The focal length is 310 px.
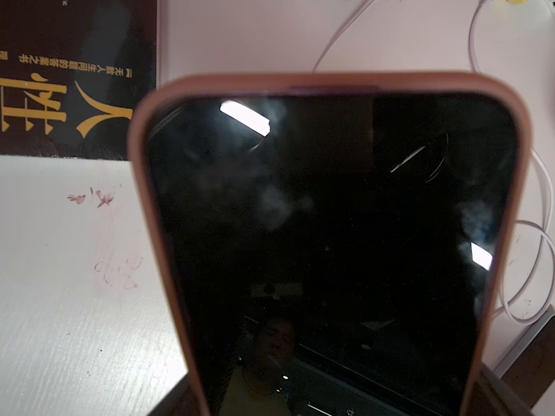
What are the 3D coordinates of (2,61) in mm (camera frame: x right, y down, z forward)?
(-158, -82, 217)

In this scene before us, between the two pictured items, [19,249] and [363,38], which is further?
[363,38]

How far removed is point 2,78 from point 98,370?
18.7 centimetres

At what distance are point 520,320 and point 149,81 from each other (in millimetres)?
444

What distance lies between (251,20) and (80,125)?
0.456 ft

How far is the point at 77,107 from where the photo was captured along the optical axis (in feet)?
0.740

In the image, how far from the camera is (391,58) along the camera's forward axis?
0.915 feet

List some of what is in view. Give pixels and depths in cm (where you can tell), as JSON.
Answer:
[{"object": "book", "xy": [22, 43], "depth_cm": 21.8}, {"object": "phone", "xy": [329, 238]}]

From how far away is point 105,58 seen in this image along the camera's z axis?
22.6 centimetres

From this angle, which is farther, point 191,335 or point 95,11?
point 95,11

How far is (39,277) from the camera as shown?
0.797 ft

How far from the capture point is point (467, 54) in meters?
0.295

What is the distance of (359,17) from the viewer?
27.0cm

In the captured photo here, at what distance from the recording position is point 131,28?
228 mm

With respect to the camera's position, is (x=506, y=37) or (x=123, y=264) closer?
(x=123, y=264)

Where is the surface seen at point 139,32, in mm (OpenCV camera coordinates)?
(-89, -110, 229)

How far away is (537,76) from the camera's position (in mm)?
316

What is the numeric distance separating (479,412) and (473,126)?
0.227 ft
